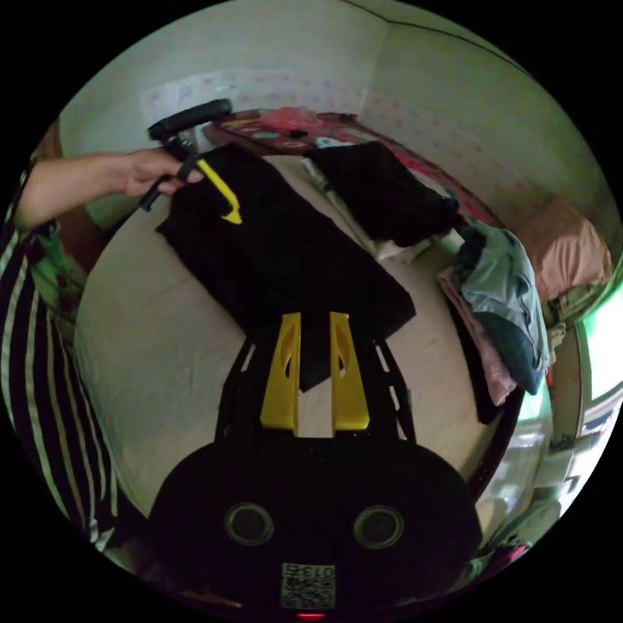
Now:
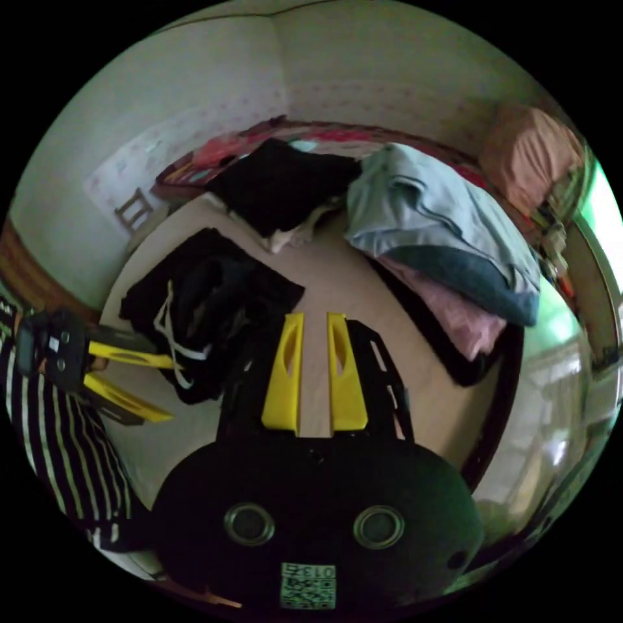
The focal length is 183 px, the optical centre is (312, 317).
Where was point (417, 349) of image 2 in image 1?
[465, 388]
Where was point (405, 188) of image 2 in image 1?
[518, 281]
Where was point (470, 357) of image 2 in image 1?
[496, 404]
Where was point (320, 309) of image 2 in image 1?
[413, 334]
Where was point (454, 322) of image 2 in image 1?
[494, 376]
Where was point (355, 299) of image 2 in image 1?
[437, 334]
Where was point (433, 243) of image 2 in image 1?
[514, 322]
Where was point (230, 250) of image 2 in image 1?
[335, 235]
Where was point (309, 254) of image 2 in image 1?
[406, 277]
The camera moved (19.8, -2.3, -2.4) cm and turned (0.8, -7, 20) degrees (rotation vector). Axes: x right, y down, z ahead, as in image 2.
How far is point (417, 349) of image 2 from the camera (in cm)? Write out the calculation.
Match in image 1: (465, 388)
Lens distortion: too large to triangulate
Depth by eye: about 24.9 cm
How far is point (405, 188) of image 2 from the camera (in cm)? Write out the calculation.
Match in image 1: (518, 281)
Lens distortion: too large to triangulate
Depth by eye: about 15.6 cm
